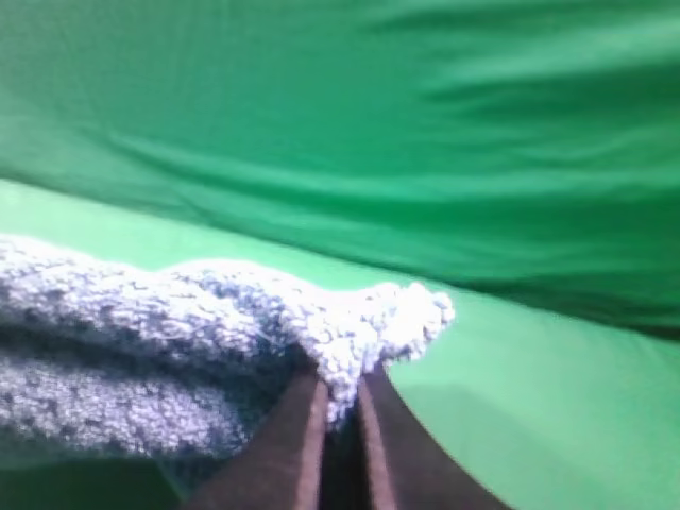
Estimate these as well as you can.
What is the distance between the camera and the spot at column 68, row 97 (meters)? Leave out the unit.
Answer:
0.522
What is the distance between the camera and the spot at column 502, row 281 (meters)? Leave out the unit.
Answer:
0.605
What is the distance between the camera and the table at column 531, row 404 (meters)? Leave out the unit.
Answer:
0.533
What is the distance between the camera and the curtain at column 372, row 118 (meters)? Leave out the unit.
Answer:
0.474
